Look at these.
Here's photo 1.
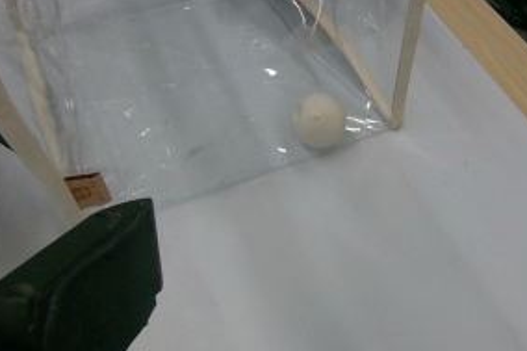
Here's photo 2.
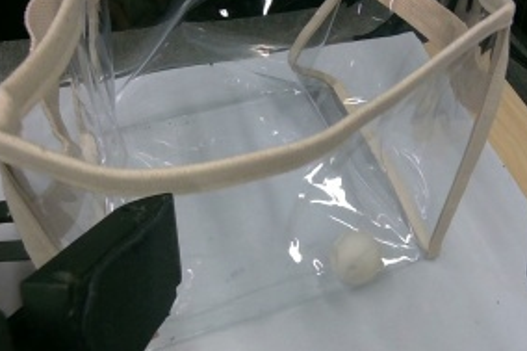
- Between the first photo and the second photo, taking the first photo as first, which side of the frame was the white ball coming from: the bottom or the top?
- the top
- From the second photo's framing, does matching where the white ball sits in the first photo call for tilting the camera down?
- yes
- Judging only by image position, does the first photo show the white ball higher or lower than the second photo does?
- higher
